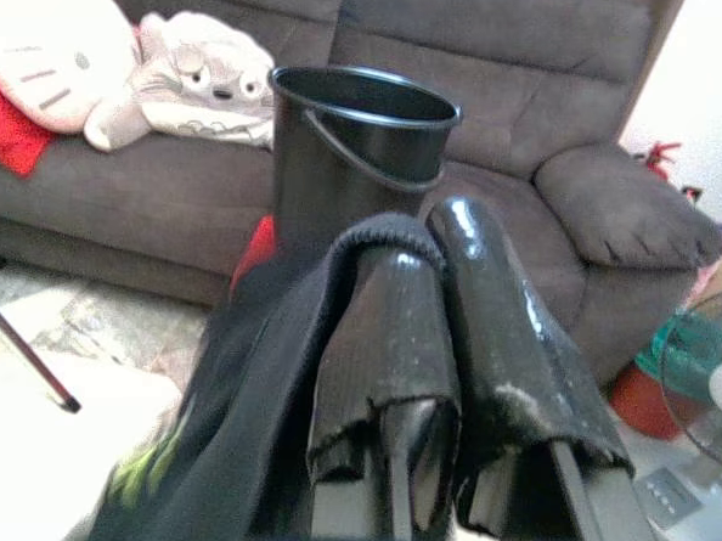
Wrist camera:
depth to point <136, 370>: 44 inches
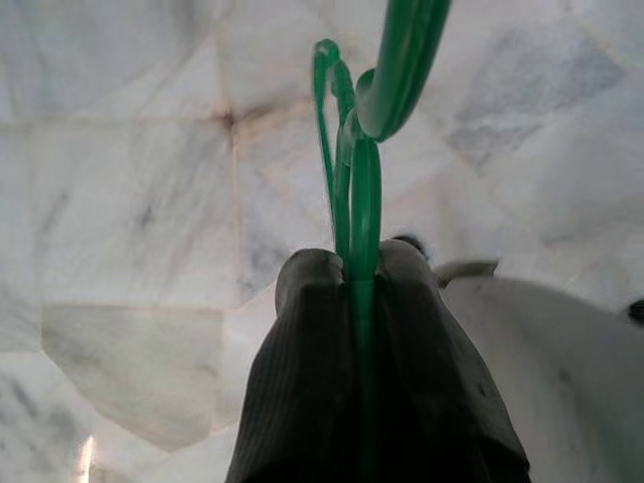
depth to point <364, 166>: 3 inches
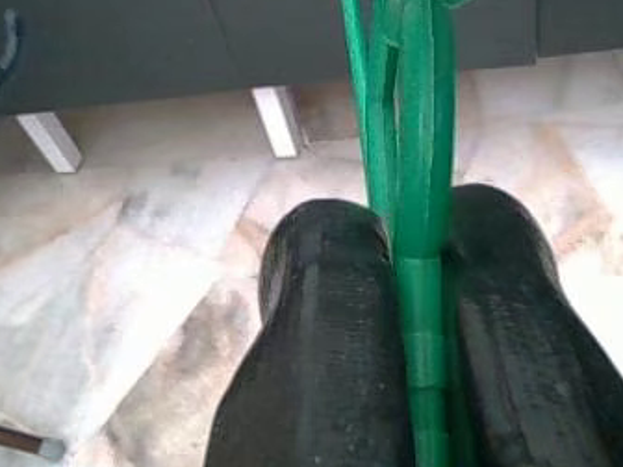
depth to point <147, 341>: 41 inches
